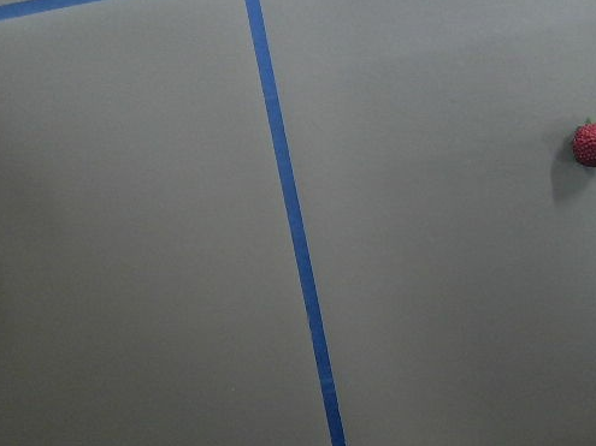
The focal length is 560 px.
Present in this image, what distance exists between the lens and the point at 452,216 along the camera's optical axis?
38.8 centimetres

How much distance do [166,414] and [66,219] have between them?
156 mm

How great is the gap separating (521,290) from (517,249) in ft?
0.097

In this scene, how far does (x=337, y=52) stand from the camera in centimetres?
38.3

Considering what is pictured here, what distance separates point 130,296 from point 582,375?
32.6 cm

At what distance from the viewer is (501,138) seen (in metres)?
0.382

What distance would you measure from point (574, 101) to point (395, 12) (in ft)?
0.459

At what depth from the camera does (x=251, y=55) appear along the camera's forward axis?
0.387 m

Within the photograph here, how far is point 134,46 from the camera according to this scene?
15.40 inches

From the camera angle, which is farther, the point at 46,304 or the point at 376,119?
the point at 46,304

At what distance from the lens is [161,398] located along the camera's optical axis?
41.2 centimetres

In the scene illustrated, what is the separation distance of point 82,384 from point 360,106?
10.99 inches

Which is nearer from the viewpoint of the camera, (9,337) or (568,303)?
(568,303)

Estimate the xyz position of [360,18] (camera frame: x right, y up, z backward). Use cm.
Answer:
(4.3, 14.1, -38.0)

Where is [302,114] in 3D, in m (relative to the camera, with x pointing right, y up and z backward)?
(0.003, 0.076, -0.388)

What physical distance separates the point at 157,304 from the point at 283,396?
111mm

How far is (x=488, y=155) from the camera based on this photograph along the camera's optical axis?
383mm

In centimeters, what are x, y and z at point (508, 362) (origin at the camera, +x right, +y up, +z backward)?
(15.0, -10.0, -39.5)

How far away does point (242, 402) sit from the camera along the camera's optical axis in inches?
16.09

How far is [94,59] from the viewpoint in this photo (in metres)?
0.394

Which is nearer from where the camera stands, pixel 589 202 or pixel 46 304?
pixel 589 202
